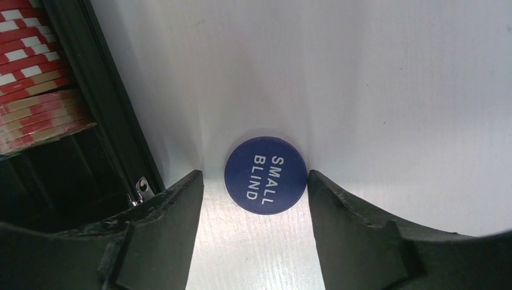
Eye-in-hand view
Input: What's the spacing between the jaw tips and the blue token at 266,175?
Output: 0.6 centimeters
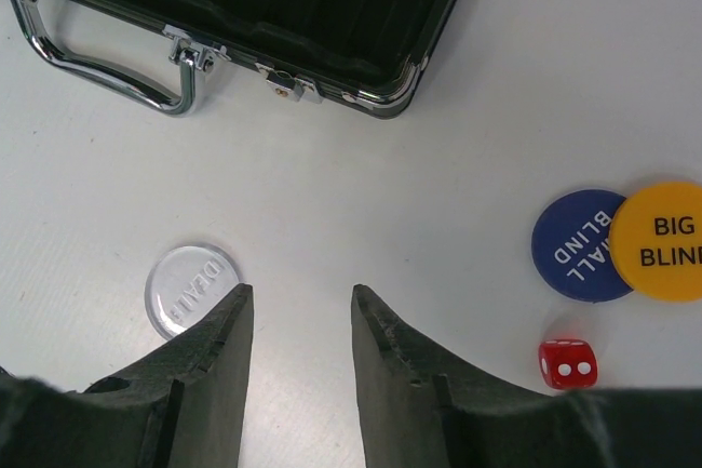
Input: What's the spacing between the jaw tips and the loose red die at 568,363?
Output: 11.6 centimeters
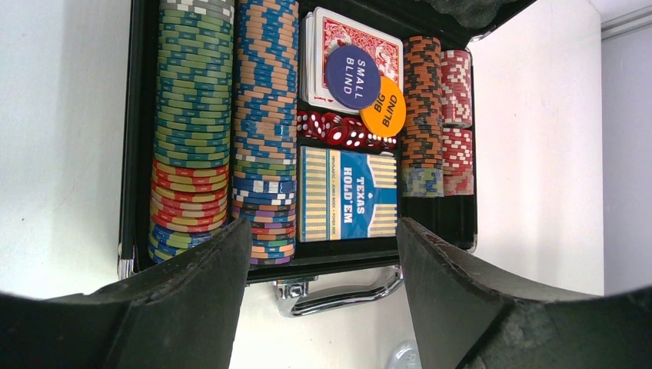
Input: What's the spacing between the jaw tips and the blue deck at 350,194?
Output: 9.9 centimeters
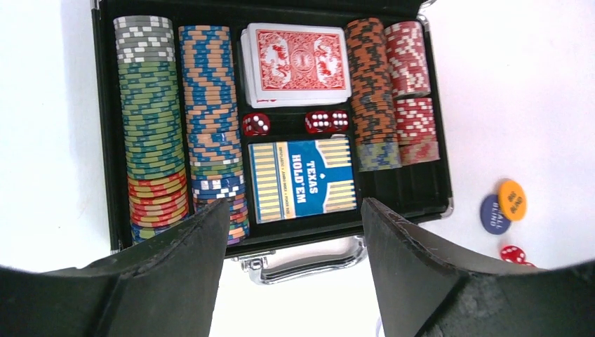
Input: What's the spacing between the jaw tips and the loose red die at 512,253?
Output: 32.9 centimeters
